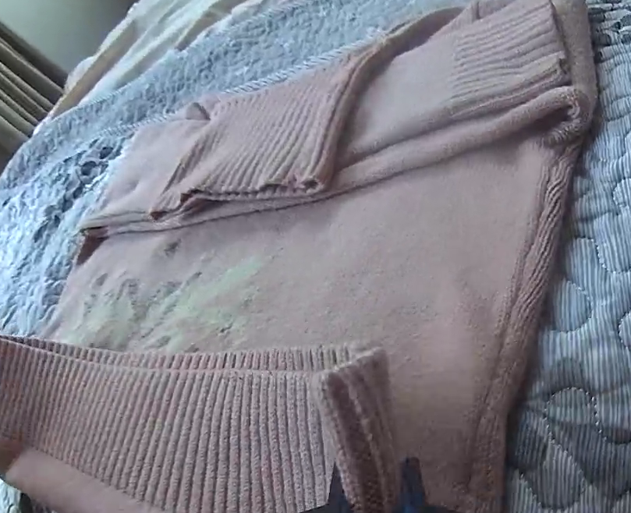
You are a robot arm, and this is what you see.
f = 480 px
### camera to point (370, 73) longer than camera to point (32, 73)? Write 1 for yes and 0 for no.
0

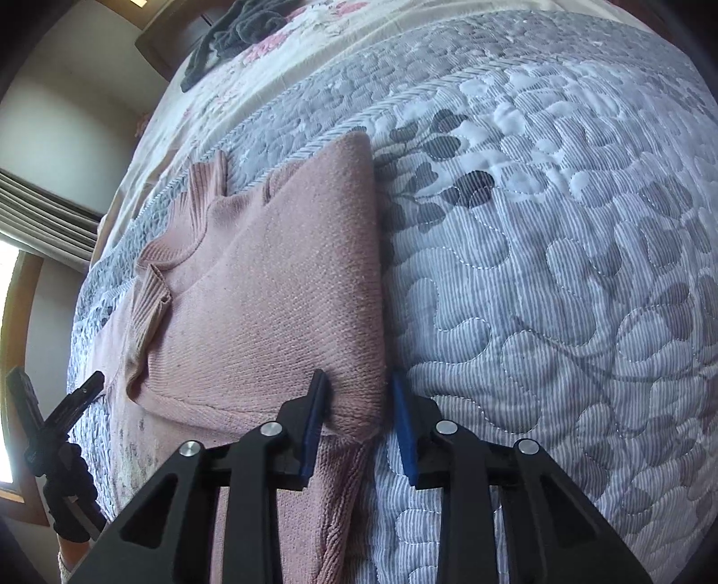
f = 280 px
### camera to point (514, 259) longer than camera to point (411, 100)? Write 1 for yes and 0 for no.
0

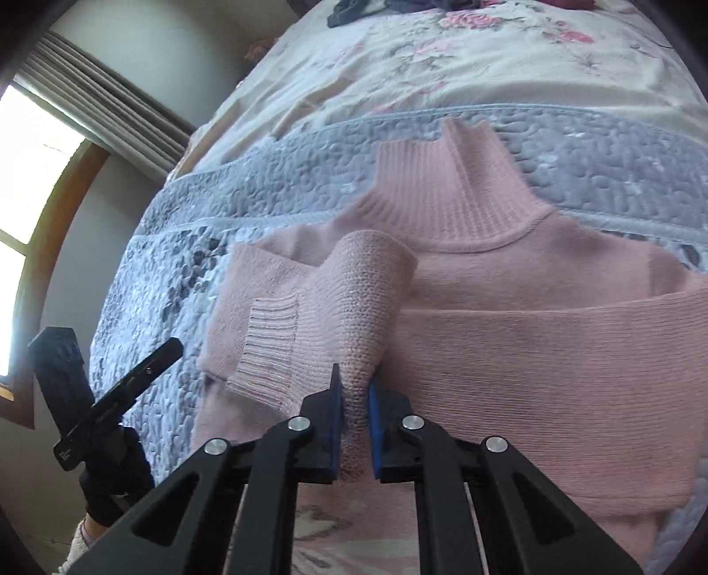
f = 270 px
### camera to point (213, 205) longer than camera to point (156, 125)? Write 1 for yes and 0 for no.
0

